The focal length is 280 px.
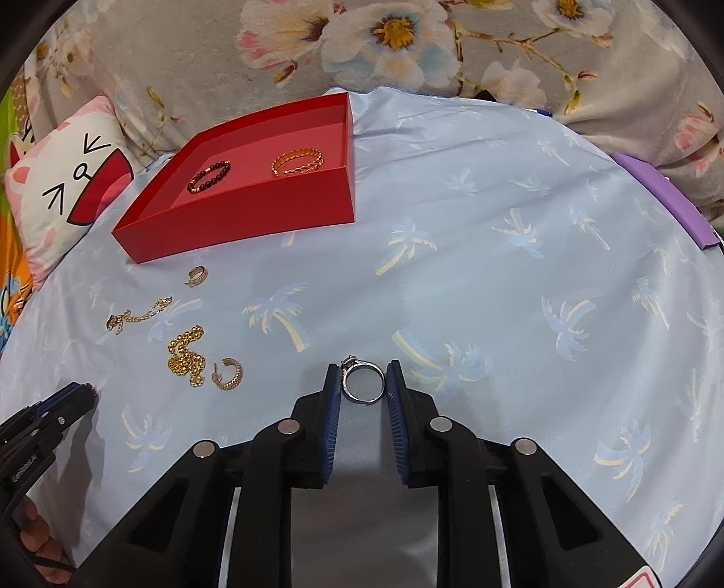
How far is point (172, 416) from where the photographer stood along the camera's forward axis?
0.121 meters

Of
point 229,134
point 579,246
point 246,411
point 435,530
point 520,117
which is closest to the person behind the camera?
point 435,530

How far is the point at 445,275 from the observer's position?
162mm

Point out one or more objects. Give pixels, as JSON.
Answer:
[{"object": "silver ring", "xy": [362, 380]}]

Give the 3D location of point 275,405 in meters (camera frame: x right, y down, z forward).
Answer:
(-0.043, 0.049, 0.124)

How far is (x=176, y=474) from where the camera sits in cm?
5.2

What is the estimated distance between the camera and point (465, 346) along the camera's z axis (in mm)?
133

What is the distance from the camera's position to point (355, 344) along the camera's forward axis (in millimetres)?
141

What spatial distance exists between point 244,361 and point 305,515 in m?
0.086

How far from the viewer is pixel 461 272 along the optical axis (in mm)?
162

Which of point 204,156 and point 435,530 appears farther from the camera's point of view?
point 204,156

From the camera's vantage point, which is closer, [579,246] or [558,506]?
[558,506]

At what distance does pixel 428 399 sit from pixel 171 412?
0.137 m

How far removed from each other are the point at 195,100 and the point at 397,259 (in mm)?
550

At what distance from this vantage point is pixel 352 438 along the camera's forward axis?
0.111 metres

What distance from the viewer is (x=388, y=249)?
0.604 feet

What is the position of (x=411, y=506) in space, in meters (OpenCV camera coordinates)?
(0.019, 0.081, 0.089)

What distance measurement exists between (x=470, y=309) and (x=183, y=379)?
0.170m
